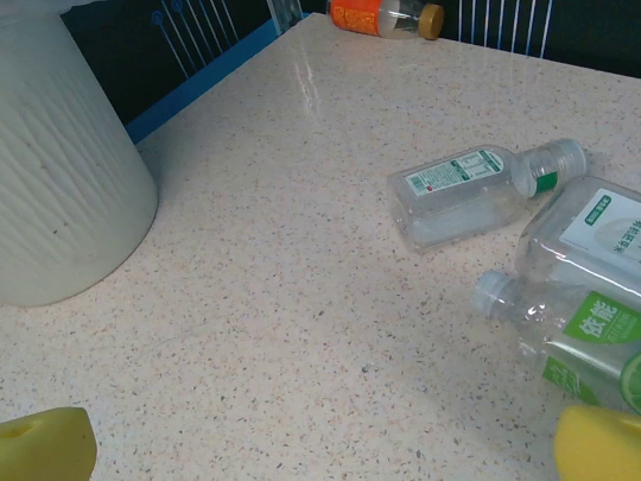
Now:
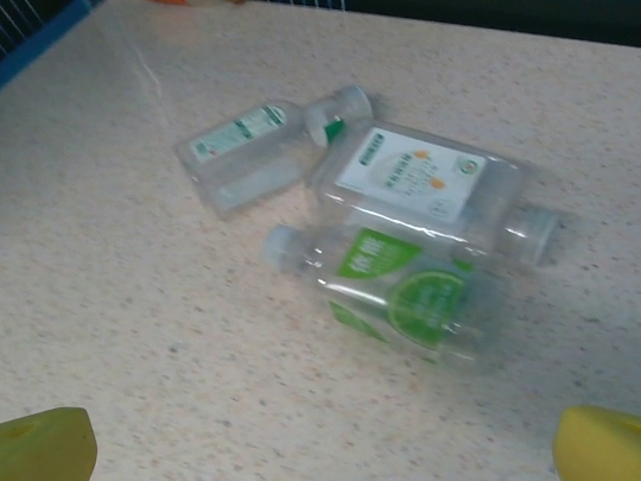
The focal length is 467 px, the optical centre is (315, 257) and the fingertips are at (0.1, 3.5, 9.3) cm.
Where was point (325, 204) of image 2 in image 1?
[533, 256]
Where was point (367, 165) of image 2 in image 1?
[592, 225]
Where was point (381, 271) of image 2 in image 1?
[616, 339]
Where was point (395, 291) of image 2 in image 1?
[631, 363]
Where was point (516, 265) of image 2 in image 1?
out of view
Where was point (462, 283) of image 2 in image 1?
out of view
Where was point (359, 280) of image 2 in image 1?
[589, 344]
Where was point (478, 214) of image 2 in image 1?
out of view
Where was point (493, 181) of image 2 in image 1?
out of view
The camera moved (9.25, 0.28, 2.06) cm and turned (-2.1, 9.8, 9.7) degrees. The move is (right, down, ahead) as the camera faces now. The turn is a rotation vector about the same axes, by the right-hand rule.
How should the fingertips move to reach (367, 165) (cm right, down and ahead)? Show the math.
In image 1: (592, 225)
Lens distortion: small
Corrected for the turn = (592, 225) rotated by (2.1, -9.8, -9.7) degrees = (485, 175)
Parallax in x = 485 - 367 = 118 px
Pixels from centre = 485 - 315 = 170 px
Depth = (focal length × move right - pixels from centre × move ahead) / parallax = (467 × 9.25 - 170 × 2.06) / 118 = (4319.75 - 350.2) / 118 = 3969.55 / 118 = 33.6 cm
Right of the camera = (x - centre x) × depth / focal length = (367 - 315) × 33.6 / 467 = 3.7 cm
Down from the camera = (y - centre y) × depth / focal length = (165 - 257) × 33.6 / 467 = -6.6 cm
From the fingertips = (right, down, depth) - fingertips = (3.7, -6.6, 33.6) - (0.1, 3.5, 9.3) = (3.6, -10.1, 24.3) cm
Is that point where the fingertips would close? no
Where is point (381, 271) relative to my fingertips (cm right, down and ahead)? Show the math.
In image 1: (616, 339)
Lens distortion: small
Corrected for the turn = (616, 339) rotated by (2.1, -9.8, -9.7) degrees = (520, 274)
Parallax in x = 520 - 381 = 139 px
Pixels from centre = 520 - 315 = 205 px
Depth = (focal length × move right - pixels from centre × move ahead) / parallax = (467 × 9.25 - 205 × 2.06) / 139 = (4319.75 - 422.3) / 139 = 3897.45 / 139 = 28.0 cm
Right of the camera = (x - centre x) × depth / focal length = (381 - 315) × 28.0 / 467 = 4.0 cm
Down from the camera = (y - centre y) × depth / focal length = (271 - 257) × 28.0 / 467 = 0.8 cm
From the fingertips = (right, down, depth) - fingertips = (4.0, 0.8, 28.0) - (0.1, 3.5, 9.3) = (3.9, -2.7, 18.7) cm
Is that point where the fingertips would close? no
